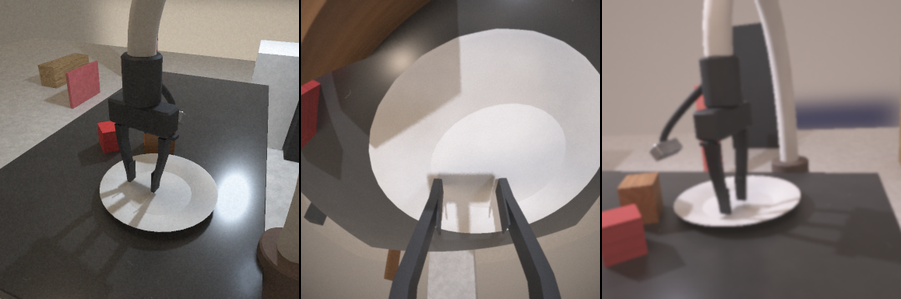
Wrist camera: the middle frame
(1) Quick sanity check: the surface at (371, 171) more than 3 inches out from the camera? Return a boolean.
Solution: true
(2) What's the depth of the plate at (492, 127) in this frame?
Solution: Estimated at 4.2 inches.
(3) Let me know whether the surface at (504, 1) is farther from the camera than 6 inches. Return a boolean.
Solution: false
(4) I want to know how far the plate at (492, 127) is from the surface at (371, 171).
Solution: About 4.8 inches apart.
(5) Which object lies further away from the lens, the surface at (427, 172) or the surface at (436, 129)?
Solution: The surface at (427, 172) is further.
